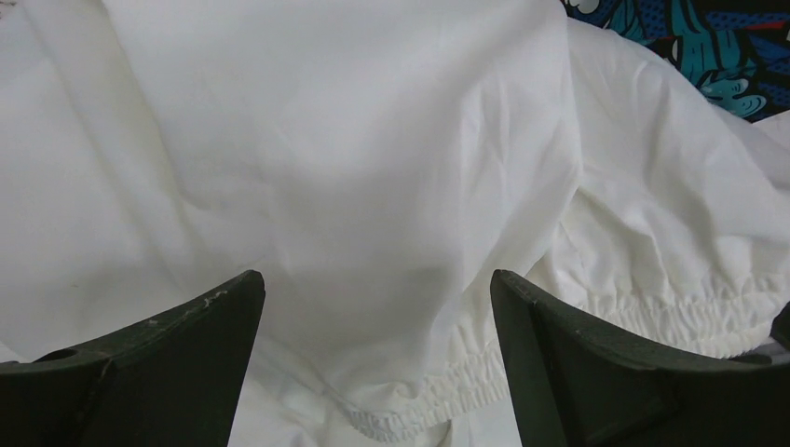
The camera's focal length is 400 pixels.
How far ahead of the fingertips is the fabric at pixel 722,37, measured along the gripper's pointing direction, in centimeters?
11.2

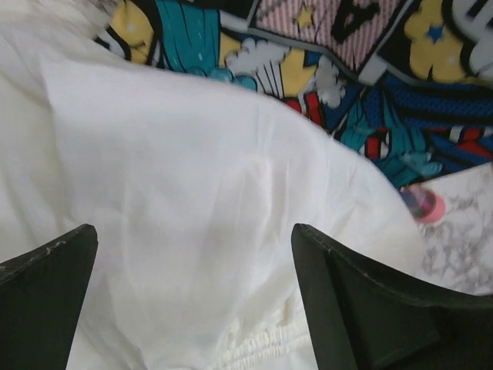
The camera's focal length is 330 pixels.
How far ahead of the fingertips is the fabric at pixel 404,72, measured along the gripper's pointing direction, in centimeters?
11.4

